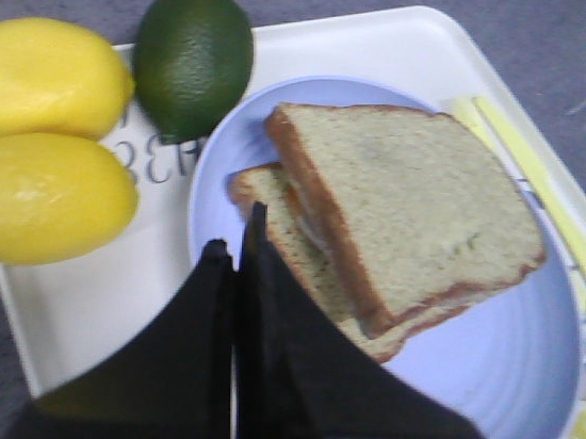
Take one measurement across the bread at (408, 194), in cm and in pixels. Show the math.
Physical span ≈ 11.1 cm
Edge pixels: (369, 106), (457, 302)
Span in pixels = √((457 - 369)² + (302 - 106)²) = 215 px
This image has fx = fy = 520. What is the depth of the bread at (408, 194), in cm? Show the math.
Depth = focal length × physical span / span in pixels = 520 × 11.1 / 215 = 26.8 cm
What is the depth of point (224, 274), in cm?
10.4
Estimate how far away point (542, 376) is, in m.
0.280
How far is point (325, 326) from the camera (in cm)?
8.2
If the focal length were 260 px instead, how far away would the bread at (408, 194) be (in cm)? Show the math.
Depth = focal length × physical span / span in pixels = 260 × 11.1 / 215 = 13.4 cm
